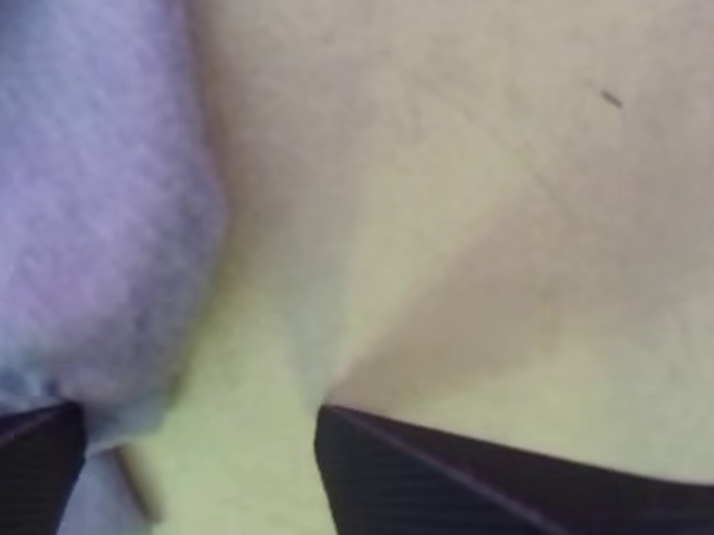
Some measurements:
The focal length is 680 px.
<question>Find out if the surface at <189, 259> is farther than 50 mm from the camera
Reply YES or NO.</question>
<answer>YES</answer>
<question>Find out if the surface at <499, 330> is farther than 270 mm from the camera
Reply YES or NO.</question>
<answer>NO</answer>
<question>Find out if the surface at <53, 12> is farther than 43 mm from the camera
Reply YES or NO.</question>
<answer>YES</answer>
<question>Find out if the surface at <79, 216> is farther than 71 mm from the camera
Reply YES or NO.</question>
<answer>YES</answer>
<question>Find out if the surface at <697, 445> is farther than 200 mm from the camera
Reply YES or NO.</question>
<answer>NO</answer>
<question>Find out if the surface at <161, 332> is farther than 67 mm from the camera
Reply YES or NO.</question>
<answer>YES</answer>
